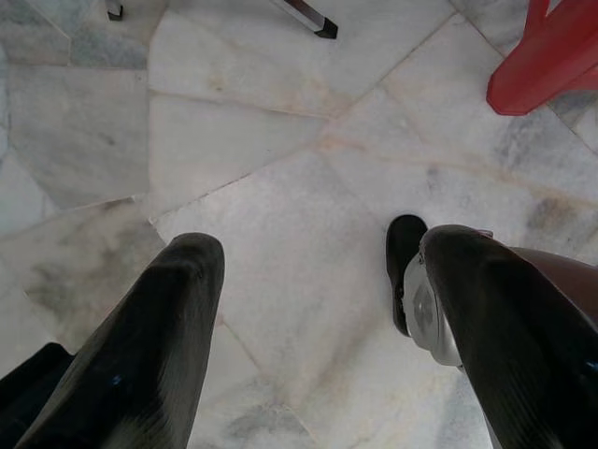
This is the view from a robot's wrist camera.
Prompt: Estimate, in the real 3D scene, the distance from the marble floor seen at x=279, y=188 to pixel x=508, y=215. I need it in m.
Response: 0.380 metres.

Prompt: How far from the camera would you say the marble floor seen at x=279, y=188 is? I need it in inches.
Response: 26.0 inches.

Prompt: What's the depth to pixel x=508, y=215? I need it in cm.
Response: 61.0 centimetres.

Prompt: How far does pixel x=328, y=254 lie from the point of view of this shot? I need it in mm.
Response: 649 millimetres.

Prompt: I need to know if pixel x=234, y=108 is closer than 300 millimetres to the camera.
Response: No.

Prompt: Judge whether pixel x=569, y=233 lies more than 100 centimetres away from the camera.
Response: No.

